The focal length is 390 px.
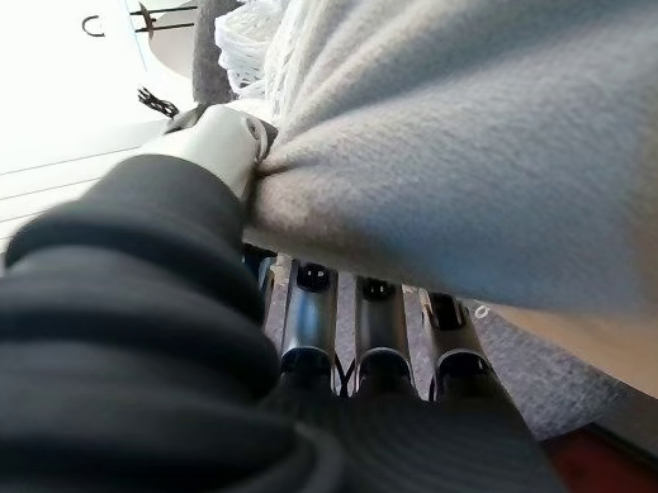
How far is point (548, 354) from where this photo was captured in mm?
423

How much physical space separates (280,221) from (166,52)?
1885mm

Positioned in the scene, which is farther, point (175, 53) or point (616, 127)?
point (175, 53)

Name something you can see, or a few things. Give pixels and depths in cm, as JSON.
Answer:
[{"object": "cloth", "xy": [524, 110], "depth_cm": 6.4}]

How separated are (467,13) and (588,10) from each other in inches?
0.72

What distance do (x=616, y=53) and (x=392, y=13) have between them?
0.129ft

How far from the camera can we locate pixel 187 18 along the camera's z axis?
1672 mm

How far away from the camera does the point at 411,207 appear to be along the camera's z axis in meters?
0.072

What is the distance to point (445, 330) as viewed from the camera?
100 mm

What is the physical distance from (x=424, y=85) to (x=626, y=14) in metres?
0.031

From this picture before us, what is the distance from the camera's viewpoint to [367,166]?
0.075m

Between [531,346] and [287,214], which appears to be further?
[531,346]

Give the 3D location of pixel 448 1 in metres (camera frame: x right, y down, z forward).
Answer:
(0.021, -0.044, 0.067)

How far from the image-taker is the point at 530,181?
2.57 inches

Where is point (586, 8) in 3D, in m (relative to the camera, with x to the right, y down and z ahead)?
(0.040, -0.038, 0.059)

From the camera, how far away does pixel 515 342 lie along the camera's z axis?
0.444 meters

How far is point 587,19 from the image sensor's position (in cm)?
6.0

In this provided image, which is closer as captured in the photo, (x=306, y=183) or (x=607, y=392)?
(x=306, y=183)
